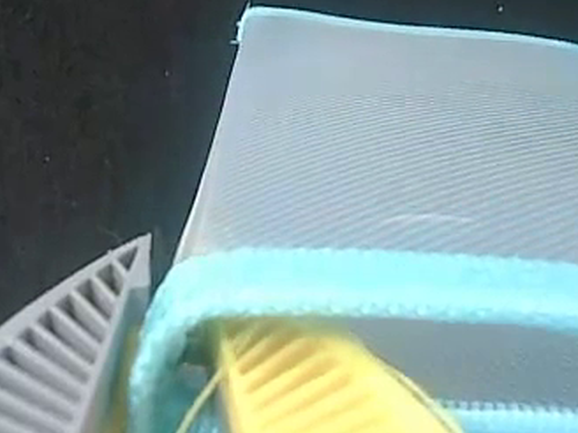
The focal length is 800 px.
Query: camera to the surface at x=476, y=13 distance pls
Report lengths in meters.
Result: 0.274 meters, roughly.
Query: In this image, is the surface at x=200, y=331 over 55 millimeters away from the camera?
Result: Yes
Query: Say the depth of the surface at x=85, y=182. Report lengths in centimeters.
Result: Depth: 27.1 centimeters.
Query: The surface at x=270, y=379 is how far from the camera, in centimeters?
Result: I'd say 10.2 centimeters.
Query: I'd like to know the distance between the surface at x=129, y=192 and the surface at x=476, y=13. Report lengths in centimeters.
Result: Looks like 13.4 centimeters.
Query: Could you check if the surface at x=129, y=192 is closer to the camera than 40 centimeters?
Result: Yes
